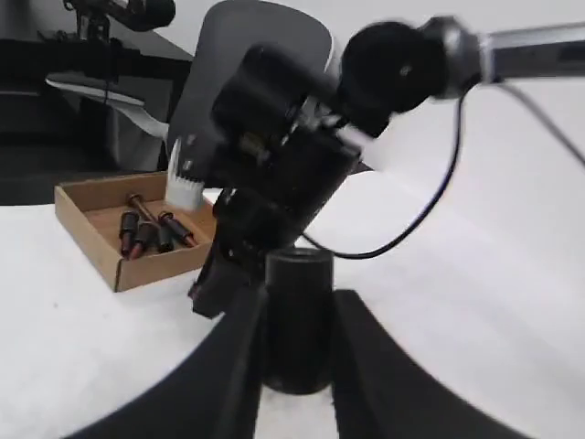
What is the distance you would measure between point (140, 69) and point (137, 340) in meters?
1.144

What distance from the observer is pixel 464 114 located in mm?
821

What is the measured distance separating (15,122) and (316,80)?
7.451ft

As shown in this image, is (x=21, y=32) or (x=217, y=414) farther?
(x=21, y=32)

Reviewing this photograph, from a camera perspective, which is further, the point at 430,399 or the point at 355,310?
the point at 355,310

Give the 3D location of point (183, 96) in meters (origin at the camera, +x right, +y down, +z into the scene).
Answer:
(-0.315, -0.296, 1.294)

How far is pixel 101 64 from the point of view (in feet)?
4.171

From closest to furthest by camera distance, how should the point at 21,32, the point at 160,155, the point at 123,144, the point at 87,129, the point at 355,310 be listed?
the point at 355,310
the point at 21,32
the point at 160,155
the point at 123,144
the point at 87,129

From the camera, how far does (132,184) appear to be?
1.876 feet

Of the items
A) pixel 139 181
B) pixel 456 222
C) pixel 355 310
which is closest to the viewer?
pixel 355 310

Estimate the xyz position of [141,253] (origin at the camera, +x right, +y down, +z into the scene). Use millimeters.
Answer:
(-166, 59, 494)

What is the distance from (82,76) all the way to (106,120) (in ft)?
3.105

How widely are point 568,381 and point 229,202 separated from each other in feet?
1.487

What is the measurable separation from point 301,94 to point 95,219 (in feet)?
1.094

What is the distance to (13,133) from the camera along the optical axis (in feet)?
6.618

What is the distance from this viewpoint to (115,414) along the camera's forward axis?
6.4cm

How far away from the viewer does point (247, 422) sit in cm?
8.6

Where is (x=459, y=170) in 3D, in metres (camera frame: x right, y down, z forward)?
(0.310, -0.055, 0.845)

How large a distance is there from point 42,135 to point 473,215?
1956 millimetres

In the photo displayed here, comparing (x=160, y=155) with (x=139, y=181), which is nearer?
(x=139, y=181)

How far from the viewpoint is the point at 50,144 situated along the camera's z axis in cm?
208.6

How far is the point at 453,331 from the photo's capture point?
21.18 inches

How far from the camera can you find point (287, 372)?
0.108m
